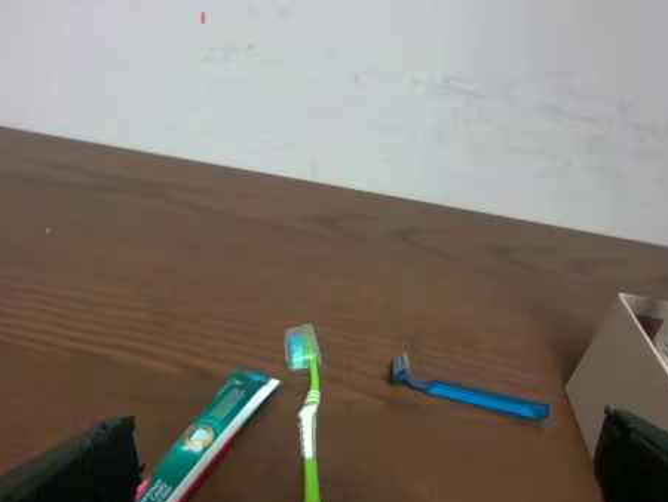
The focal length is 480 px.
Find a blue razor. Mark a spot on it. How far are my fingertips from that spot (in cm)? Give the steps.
Where the fingertips would meet: pixel (353, 439), depth: about 9.5 cm
Blue razor: pixel (511, 406), depth: about 33.2 cm
Ahead = object depth - fingertip depth = 33.2 - 9.5 = 23.7 cm
Right of the fingertips: about 10.6 cm
Down from the fingertips: about 6.1 cm
Straight-line distance = sqrt(ahead^2 + right^2 + down^2) = sqrt(23.7^2 + 10.6^2 + 6.1^2) = 26.7 cm
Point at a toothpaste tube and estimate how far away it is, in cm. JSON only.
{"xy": [165, 490], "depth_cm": 22.8}
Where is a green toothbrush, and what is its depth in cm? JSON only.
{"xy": [303, 357], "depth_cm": 33.1}
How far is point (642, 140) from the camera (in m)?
0.57
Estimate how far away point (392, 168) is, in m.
0.60
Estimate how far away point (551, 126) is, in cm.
56.4
